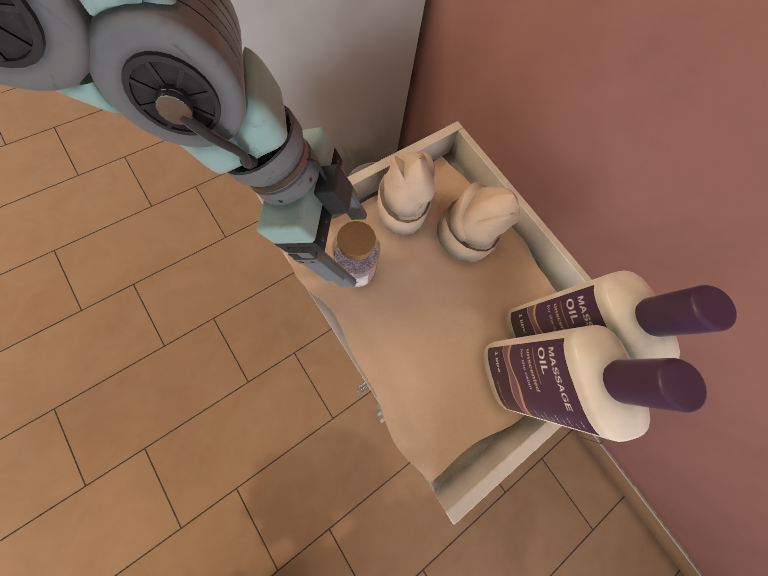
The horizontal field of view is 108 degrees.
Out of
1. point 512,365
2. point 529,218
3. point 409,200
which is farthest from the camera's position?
point 529,218

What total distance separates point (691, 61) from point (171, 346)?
1.56m

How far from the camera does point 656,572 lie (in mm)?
1057

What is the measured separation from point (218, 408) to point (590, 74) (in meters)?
1.42

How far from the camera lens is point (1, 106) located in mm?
1307

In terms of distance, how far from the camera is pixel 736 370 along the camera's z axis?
0.56 m

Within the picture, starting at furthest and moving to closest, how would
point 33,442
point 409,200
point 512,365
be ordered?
point 33,442 > point 409,200 > point 512,365

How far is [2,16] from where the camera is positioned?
0.11m

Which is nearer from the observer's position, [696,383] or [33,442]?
[696,383]

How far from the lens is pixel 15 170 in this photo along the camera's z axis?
4.046 feet

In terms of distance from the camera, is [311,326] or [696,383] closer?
[696,383]

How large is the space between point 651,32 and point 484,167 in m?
0.28

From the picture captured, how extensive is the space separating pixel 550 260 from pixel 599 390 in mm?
300

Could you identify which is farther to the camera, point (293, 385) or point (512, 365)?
point (293, 385)

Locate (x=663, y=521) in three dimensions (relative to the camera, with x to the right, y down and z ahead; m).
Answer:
(1.004, 0.839, 1.008)

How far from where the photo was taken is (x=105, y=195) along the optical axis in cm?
124.2

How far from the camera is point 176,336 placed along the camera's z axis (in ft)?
3.66

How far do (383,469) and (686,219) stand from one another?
1123 mm

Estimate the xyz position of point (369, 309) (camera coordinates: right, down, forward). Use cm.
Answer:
(-2.4, 3.6, 46.8)

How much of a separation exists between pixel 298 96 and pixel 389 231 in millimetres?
485

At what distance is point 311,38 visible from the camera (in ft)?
2.00

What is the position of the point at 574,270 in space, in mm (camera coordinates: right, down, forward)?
(318, -29, 468)

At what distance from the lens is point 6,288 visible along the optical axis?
43.49 inches
